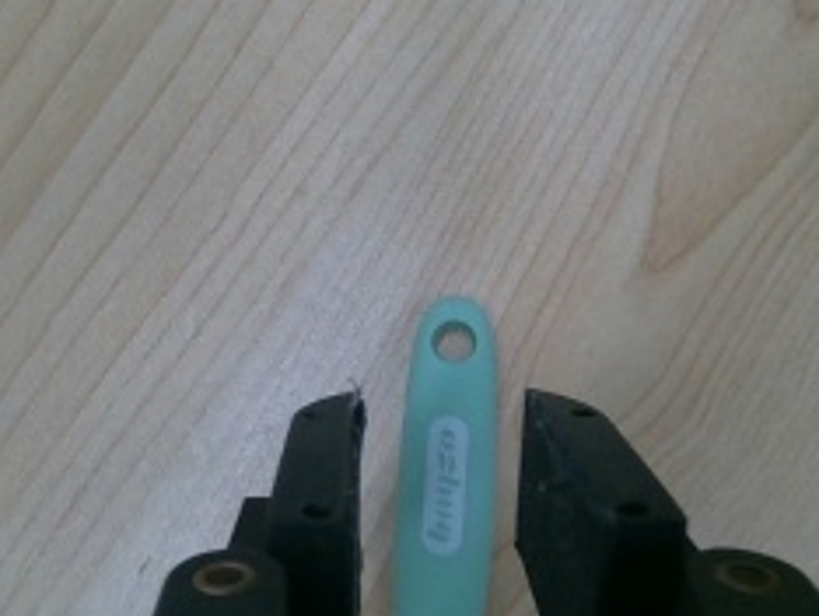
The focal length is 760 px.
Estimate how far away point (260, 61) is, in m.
0.152
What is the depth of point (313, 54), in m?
0.151
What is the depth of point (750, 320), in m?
0.141
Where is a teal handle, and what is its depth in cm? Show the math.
Position in the image: (449, 446)
Edges: (397, 563), (488, 567)
Size in the image = √((488 - 397)² + (567 - 563)²) = 91 px
Actual size ≈ 1.7 cm
Distance from the camera = focal length × actual size / size in the image = 760 × 1.7 / 91 = 14.2 cm
